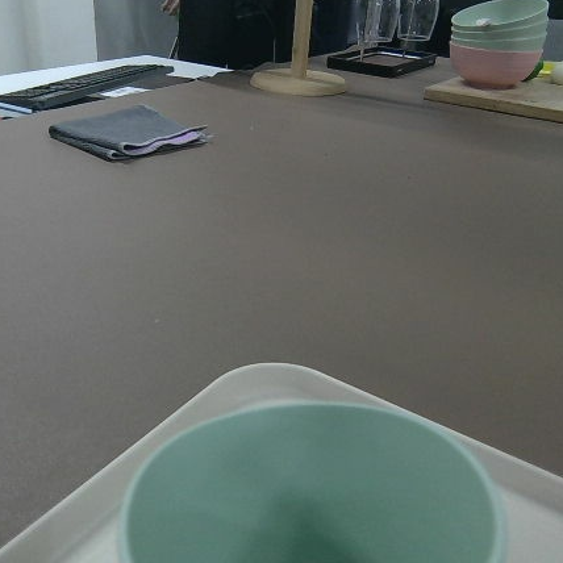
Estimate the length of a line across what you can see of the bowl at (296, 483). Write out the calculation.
Actual span ≈ 9.0 cm
Edges: (132, 482), (489, 482)
Apparent span = 489 − 132 = 357 px
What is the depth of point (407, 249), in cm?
43.3
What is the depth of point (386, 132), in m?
0.717
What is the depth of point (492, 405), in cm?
28.4
